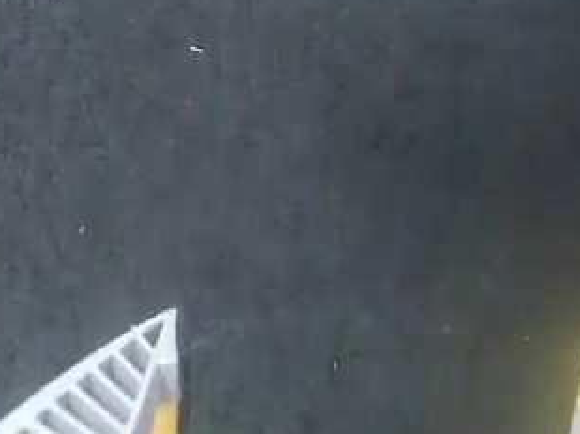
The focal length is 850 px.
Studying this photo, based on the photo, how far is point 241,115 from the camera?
0.807 feet

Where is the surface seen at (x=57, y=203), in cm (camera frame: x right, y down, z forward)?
(-6.6, -0.4, 24.2)

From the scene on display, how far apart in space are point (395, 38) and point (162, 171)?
7.8 centimetres

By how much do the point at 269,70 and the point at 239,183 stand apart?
34 mm

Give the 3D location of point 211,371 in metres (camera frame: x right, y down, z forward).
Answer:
(-0.023, 0.044, 0.245)

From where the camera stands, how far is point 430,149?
250 millimetres

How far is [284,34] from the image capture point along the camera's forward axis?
247mm

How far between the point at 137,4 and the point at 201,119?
3.8 cm

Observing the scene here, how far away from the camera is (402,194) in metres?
0.249

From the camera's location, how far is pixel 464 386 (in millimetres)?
250

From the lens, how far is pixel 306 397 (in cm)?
24.7

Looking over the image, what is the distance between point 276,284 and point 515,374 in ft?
0.245

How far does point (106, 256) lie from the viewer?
9.57 inches

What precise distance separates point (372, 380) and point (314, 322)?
0.024 metres

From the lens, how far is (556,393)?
0.828ft

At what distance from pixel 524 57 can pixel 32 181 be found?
0.483 feet

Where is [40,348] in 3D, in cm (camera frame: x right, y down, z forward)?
(-7.1, 3.7, 24.2)

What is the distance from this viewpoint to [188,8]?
245 mm
